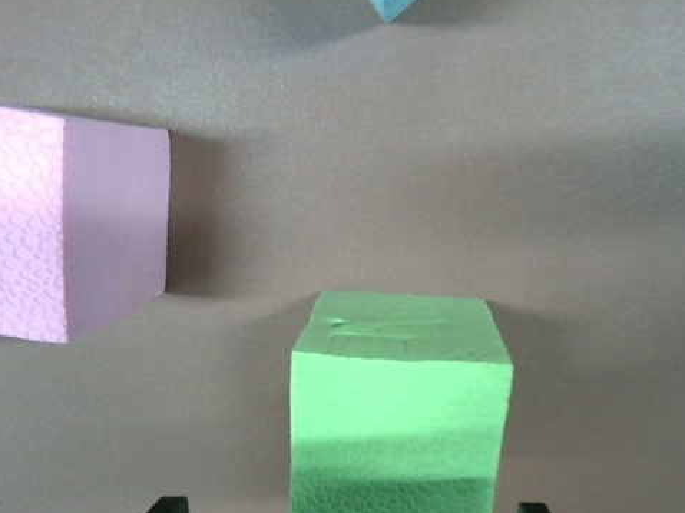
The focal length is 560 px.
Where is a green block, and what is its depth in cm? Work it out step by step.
Position in the image: (401, 416)
Edge pixels: (290, 407), (504, 425)
Size in pixels = sqrt((504 - 290)^2 + (425 - 407)^2) = 215 px
Real size ≈ 6.0 cm
Depth = focal length * real size / size in pixels = 560 * 6.0 / 215 = 15.6 cm
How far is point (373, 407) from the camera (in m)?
0.155
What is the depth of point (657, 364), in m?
0.210
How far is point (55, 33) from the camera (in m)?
0.186
